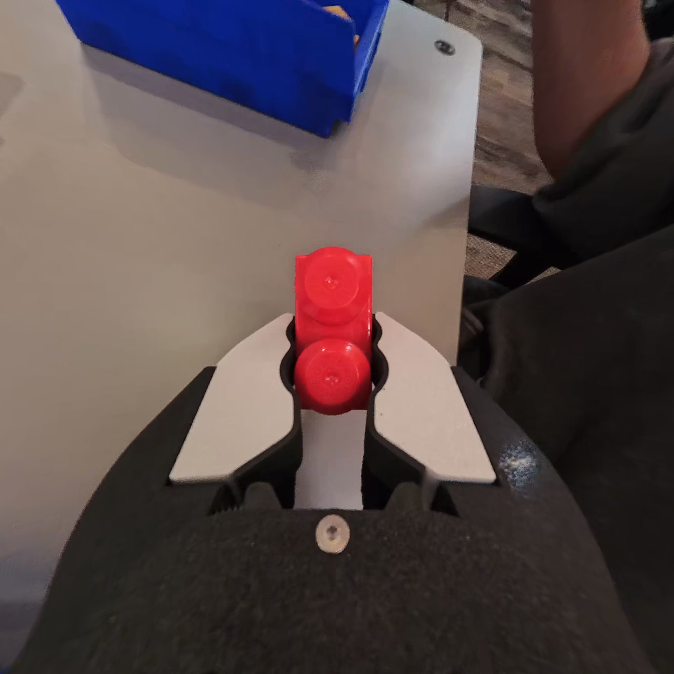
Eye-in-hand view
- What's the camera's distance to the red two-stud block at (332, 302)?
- 9.5 cm, roughly.
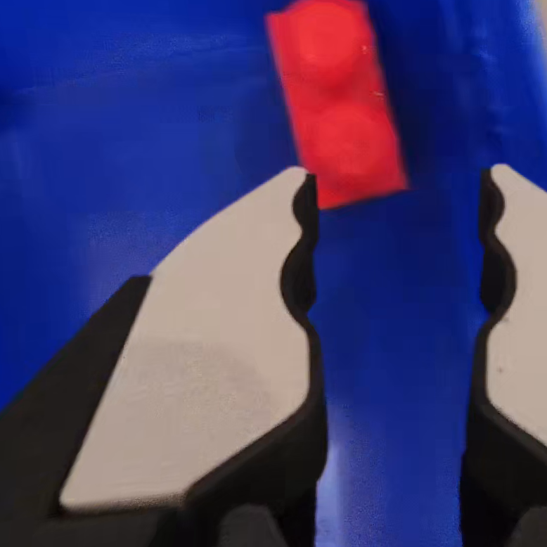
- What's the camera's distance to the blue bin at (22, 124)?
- 24.8 cm, roughly.
